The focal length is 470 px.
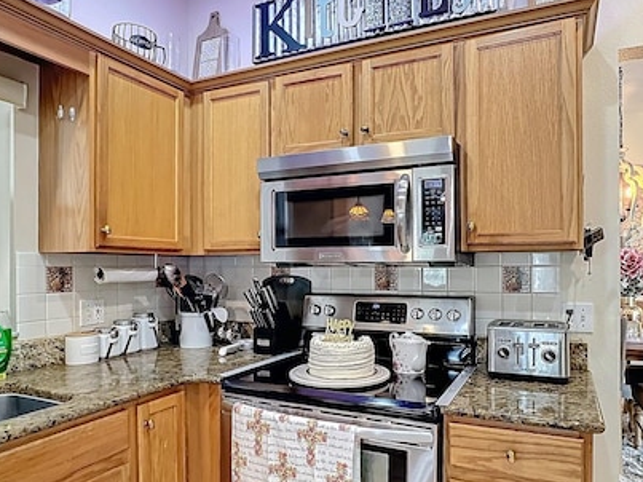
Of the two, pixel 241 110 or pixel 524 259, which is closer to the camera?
pixel 524 259

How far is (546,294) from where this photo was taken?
1853 millimetres

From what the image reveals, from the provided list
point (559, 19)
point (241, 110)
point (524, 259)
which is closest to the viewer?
point (559, 19)

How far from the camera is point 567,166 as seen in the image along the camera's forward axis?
157 centimetres

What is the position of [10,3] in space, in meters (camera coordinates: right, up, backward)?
(-1.02, 0.78, -1.64)

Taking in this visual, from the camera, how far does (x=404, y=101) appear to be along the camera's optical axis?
1858 millimetres

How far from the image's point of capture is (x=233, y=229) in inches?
88.7

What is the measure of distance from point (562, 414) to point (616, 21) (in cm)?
150

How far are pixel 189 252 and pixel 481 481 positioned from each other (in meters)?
1.65

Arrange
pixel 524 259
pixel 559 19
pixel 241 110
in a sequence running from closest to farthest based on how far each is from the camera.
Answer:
1. pixel 559 19
2. pixel 524 259
3. pixel 241 110

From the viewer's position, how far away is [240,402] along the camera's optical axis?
1.63m

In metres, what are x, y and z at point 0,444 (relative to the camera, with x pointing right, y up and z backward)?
(-0.80, -0.51, -1.21)

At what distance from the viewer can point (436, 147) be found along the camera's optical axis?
1677mm

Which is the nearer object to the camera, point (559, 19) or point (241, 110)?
point (559, 19)

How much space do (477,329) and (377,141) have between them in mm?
893

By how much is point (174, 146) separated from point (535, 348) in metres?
1.81

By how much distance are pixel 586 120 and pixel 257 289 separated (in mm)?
1569

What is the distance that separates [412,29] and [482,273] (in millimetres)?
1087

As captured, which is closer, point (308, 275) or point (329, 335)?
point (329, 335)

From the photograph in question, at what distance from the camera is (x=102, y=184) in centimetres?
196

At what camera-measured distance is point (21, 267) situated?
1.96m

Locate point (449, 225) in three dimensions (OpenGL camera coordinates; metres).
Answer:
(0.46, 0.05, -1.66)

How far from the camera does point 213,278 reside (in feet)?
8.67
